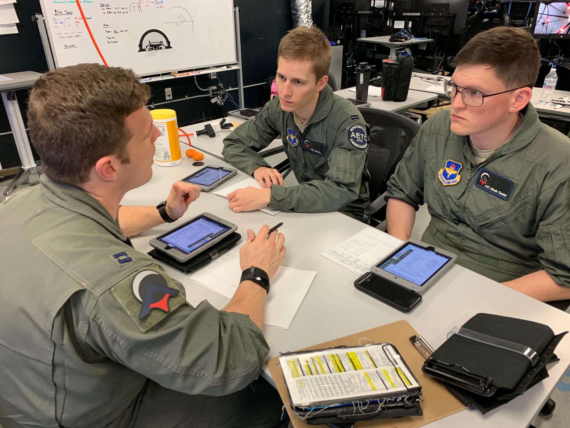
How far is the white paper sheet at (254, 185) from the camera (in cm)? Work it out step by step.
Edges: (221, 189), (280, 211)
True span ≈ 27.4 cm
Apparent span = sqrt((280 - 221)^2 + (211 - 189)^2) = 63 px
Focal length ≈ 390 px
Depth = focal length * true span / apparent span = 390 * 27.4 / 63 = 169.6 cm
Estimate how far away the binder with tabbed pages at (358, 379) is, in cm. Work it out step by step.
Edges: (285, 382), (408, 368)
True span ≈ 24.8 cm
Apparent span = sqrt((408 - 285)^2 + (382 - 368)^2) = 124 px
Depth = focal length * true span / apparent span = 390 * 24.8 / 124 = 78.0 cm
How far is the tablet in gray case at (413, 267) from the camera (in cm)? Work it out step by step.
Edges: (370, 271), (456, 256)
True span ≈ 25.6 cm
Apparent span = sqrt((456 - 370)^2 + (271 - 256)^2) = 87 px
Depth = focal length * true span / apparent span = 390 * 25.6 / 87 = 114.8 cm
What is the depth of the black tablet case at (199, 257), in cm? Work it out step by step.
Edges: (148, 255), (240, 236)
True span ≈ 29.0 cm
Apparent span = sqrt((240 - 148)^2 + (255 - 236)^2) = 94 px
Depth = focal length * true span / apparent span = 390 * 29.0 / 94 = 120.3 cm
